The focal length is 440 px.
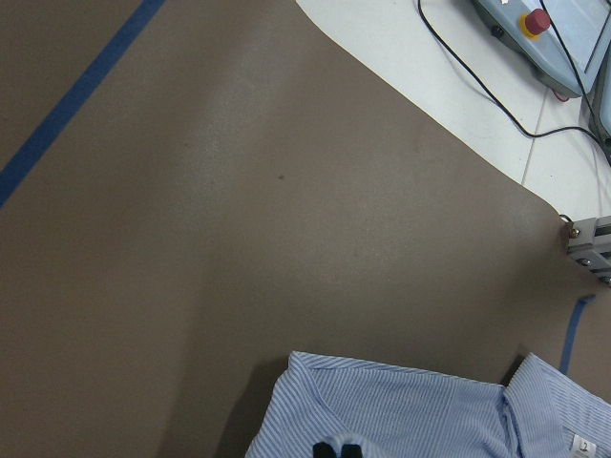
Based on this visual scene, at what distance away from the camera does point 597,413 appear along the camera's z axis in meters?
0.359

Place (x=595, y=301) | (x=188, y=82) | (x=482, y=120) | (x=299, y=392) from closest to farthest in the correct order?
(x=299, y=392), (x=188, y=82), (x=595, y=301), (x=482, y=120)

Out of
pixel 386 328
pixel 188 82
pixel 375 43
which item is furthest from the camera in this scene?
pixel 375 43

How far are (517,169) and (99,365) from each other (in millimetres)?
506

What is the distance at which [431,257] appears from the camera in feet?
1.061

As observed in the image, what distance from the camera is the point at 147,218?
244 millimetres

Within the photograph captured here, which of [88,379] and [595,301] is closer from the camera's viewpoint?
[88,379]

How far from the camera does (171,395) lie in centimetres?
23.1

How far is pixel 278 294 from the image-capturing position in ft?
0.878

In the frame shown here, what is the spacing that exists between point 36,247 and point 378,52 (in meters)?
0.397

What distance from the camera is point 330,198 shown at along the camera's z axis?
0.297 m

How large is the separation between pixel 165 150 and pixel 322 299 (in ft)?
0.426

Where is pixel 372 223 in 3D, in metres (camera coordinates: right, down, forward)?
(0.046, -0.005, 0.308)

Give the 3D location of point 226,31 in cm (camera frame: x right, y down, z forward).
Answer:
(-5.1, -13.0, 28.8)

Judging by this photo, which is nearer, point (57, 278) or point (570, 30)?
point (57, 278)

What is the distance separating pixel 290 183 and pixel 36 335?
0.531ft

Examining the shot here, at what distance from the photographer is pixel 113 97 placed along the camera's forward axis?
0.816 feet

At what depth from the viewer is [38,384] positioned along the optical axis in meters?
0.207

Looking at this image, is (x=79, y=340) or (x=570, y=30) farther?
(x=570, y=30)

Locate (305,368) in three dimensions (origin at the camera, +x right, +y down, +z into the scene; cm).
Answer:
(0.0, 7.7, 24.9)

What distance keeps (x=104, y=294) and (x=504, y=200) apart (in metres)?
0.307

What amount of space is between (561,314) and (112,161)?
360mm

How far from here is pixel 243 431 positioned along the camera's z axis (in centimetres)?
24.3
